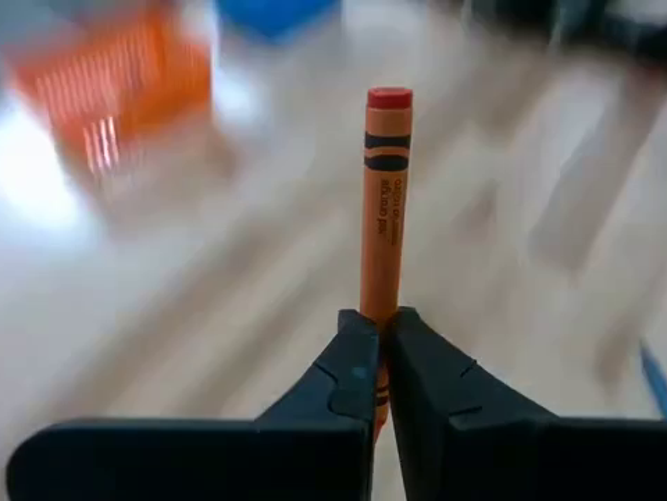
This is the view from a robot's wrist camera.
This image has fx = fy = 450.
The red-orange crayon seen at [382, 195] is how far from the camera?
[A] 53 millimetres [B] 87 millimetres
[B]
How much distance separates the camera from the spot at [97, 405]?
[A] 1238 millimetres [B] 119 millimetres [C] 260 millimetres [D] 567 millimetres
[C]
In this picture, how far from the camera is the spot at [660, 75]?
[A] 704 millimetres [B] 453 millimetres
[B]
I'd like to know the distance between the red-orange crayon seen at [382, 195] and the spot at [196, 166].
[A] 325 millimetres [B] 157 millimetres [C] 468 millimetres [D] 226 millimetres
[A]
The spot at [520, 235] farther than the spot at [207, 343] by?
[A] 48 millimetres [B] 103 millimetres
[A]
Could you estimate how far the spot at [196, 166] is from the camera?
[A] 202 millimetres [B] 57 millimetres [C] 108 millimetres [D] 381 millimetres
[D]
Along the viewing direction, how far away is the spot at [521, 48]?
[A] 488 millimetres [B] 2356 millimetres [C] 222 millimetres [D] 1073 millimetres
[A]
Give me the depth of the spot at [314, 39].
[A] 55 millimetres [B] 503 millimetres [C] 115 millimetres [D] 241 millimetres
[B]
